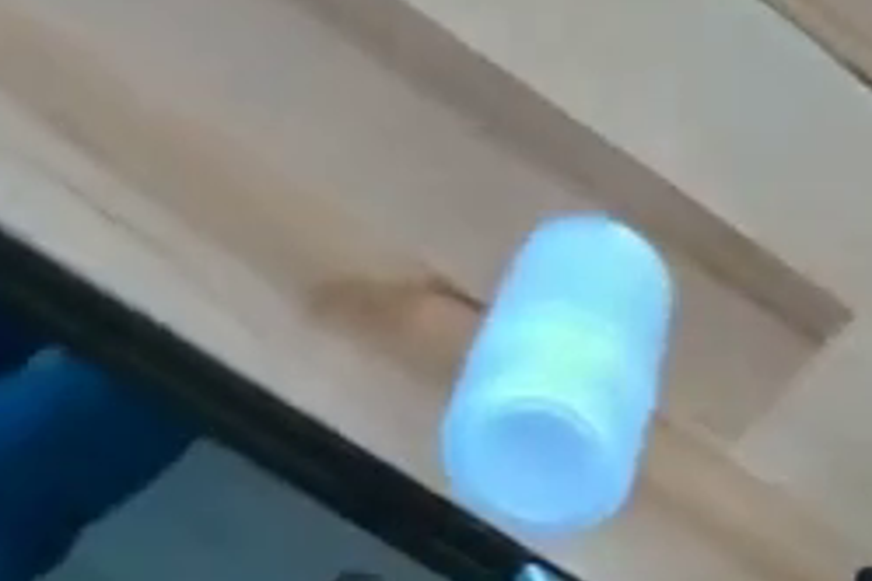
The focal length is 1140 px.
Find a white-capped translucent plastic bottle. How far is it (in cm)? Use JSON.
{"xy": [551, 407], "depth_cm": 17.3}
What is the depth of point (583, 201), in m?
0.220
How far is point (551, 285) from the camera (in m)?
0.194
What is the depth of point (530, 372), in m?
0.175
